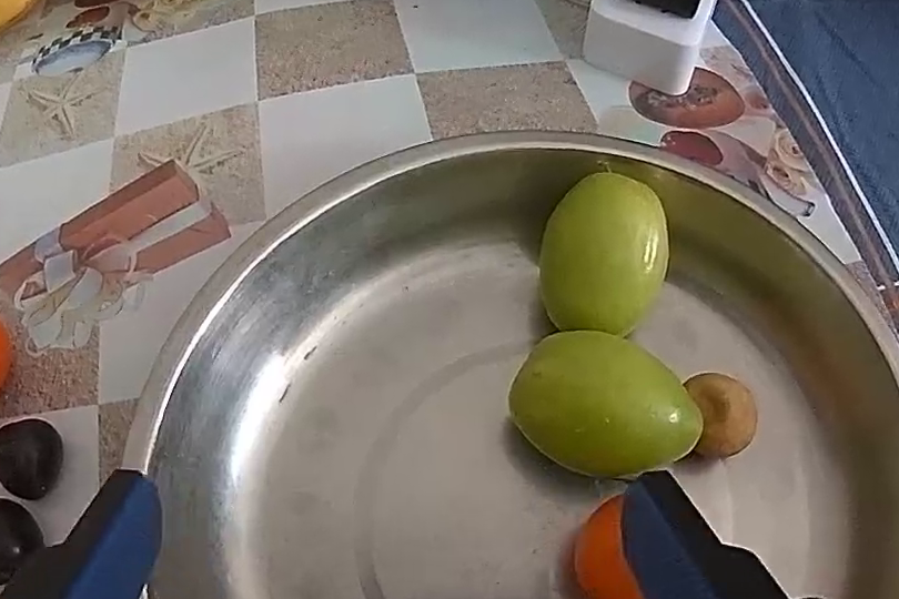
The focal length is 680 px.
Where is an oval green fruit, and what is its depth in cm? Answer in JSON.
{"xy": [596, 404], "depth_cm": 16.6}
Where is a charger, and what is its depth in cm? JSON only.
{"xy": [652, 8], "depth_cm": 24.4}
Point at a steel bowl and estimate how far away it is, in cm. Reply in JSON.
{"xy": [367, 539], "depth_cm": 18.8}
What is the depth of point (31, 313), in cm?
23.6
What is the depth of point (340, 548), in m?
0.19
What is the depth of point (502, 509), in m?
0.19
